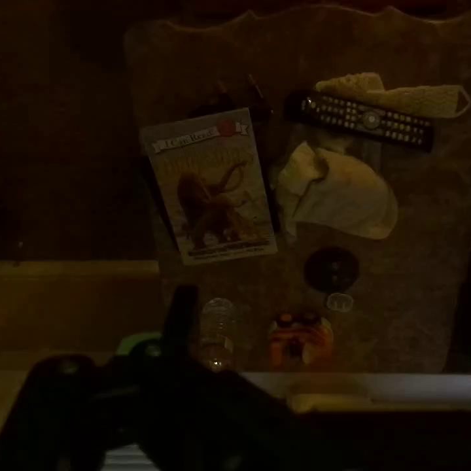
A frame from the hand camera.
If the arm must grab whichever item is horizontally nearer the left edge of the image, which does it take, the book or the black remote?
the book
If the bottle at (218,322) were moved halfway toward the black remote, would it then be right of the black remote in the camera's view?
no
